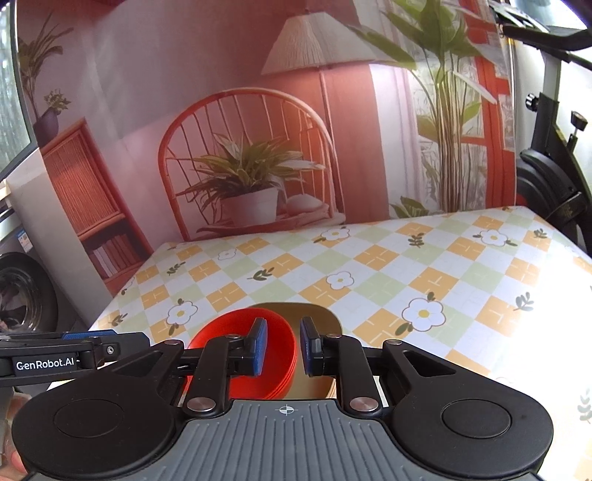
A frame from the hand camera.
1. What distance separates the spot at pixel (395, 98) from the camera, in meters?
0.496
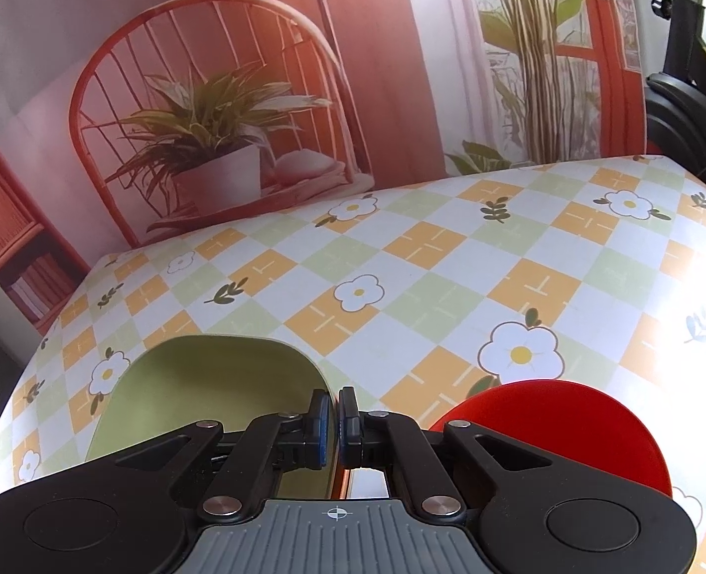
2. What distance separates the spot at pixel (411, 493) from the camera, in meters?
0.058
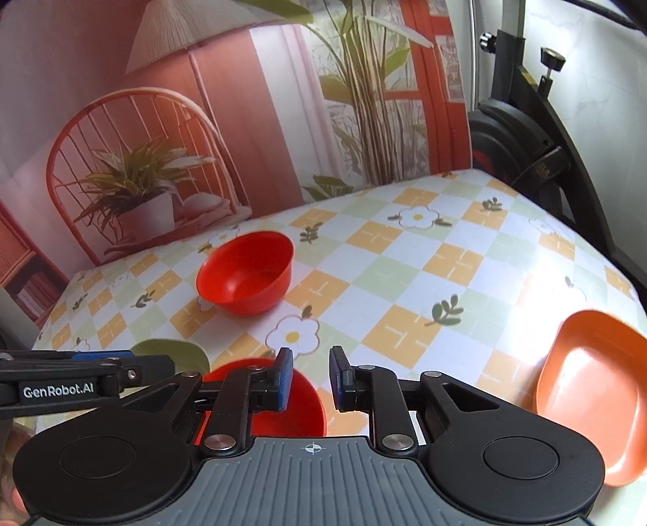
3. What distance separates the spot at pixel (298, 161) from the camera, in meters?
0.569
